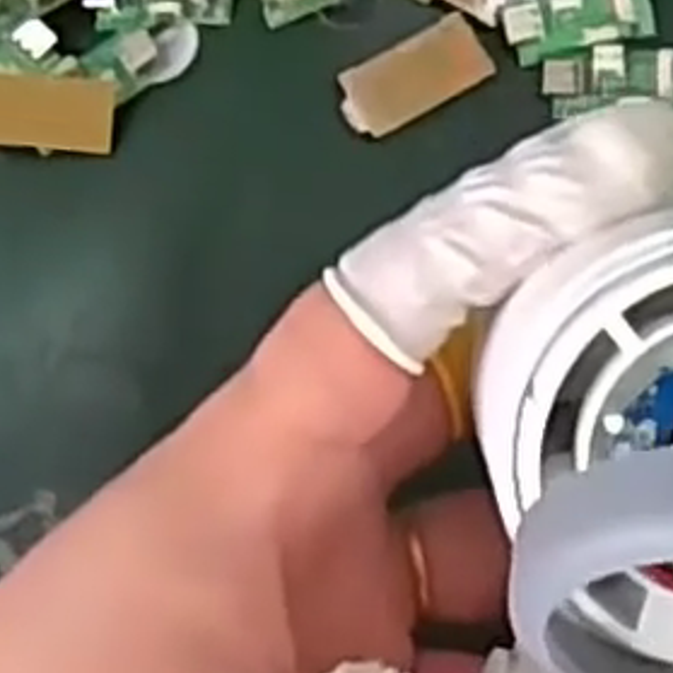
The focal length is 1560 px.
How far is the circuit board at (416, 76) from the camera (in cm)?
32.9
